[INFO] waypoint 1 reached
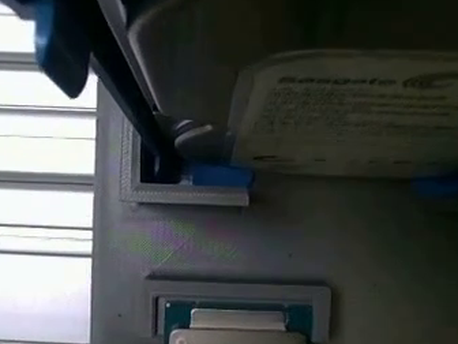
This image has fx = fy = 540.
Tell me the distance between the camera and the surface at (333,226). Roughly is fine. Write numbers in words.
Seventeen centimetres
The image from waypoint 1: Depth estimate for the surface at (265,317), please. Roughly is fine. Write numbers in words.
Sixteen centimetres
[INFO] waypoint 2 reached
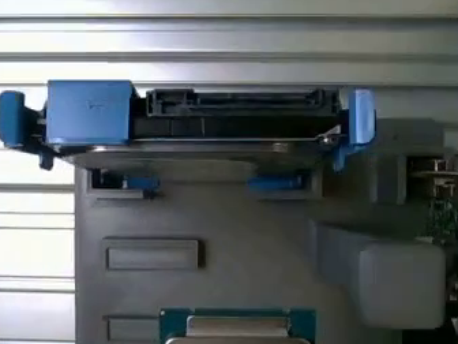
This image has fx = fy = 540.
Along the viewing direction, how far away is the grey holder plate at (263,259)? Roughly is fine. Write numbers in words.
Thirty-one centimetres
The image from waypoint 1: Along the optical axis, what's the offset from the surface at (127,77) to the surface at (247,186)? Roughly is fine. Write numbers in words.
Nine centimetres
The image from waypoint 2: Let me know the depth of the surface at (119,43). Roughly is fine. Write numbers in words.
Thirty-two centimetres
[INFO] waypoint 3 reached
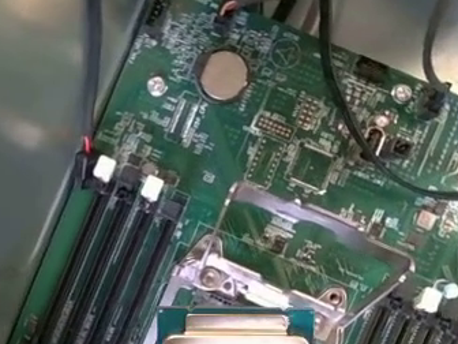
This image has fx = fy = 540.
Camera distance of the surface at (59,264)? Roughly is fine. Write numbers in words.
Twenty-two centimetres
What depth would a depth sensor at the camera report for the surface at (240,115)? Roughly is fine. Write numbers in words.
Twenty-three centimetres
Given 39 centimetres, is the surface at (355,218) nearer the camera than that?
Yes
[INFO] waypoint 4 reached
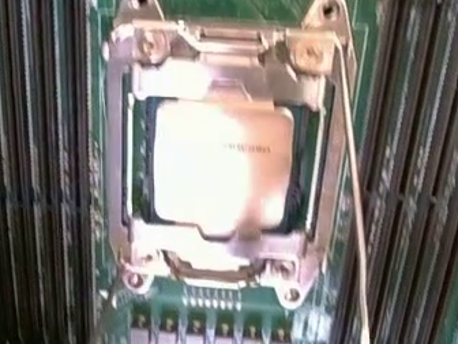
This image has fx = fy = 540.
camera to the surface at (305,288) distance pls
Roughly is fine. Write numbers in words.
Nineteen centimetres
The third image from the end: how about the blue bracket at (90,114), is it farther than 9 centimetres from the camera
Yes
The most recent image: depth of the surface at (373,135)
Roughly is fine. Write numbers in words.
Seventeen centimetres
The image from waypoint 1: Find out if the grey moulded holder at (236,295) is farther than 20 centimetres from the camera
No
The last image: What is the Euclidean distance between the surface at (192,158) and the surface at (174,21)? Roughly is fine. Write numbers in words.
Four centimetres
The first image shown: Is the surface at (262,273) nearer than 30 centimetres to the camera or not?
Yes
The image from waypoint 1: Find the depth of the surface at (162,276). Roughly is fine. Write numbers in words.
Seventeen centimetres
